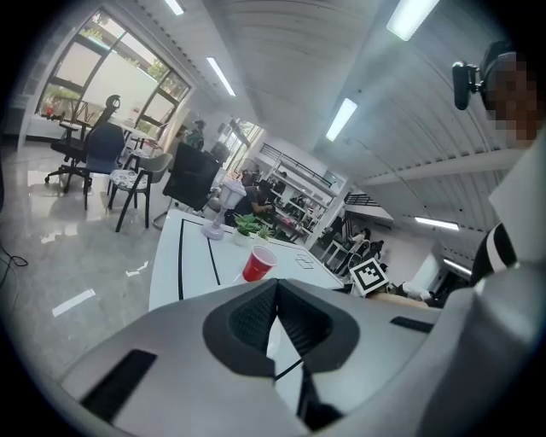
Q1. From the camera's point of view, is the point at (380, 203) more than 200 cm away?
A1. Yes

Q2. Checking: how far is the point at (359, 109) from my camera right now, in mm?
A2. 1449 mm

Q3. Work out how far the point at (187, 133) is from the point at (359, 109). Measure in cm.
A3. 433.8 cm

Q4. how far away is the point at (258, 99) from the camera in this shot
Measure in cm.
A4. 251.3 cm

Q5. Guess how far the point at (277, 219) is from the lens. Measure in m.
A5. 2.554 m

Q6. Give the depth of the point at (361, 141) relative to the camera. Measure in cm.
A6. 208.5 cm

